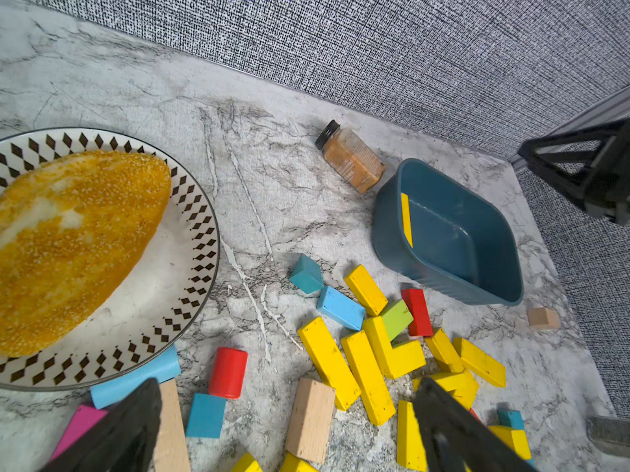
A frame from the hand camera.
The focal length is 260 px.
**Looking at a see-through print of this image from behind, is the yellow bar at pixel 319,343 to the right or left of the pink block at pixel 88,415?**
Left

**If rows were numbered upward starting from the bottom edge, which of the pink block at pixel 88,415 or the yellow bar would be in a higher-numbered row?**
The yellow bar

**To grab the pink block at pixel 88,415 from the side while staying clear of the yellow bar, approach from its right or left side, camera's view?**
Left

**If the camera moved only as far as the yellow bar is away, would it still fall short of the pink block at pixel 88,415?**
No

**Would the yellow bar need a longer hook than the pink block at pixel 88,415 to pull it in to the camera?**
Yes

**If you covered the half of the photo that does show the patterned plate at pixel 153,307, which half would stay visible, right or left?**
Right

